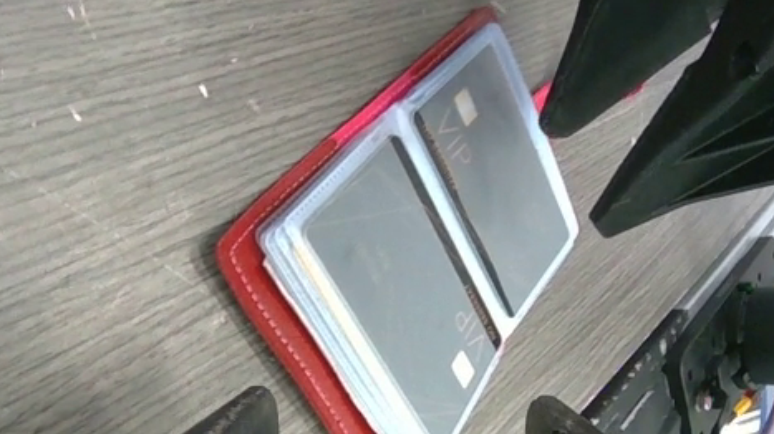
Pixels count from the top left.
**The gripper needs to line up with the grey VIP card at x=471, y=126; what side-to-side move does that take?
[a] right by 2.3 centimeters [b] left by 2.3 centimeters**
a

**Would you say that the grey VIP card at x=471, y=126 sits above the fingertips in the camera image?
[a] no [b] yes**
b

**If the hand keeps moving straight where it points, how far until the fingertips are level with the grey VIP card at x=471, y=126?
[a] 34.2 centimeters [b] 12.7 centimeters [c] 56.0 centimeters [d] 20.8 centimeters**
b

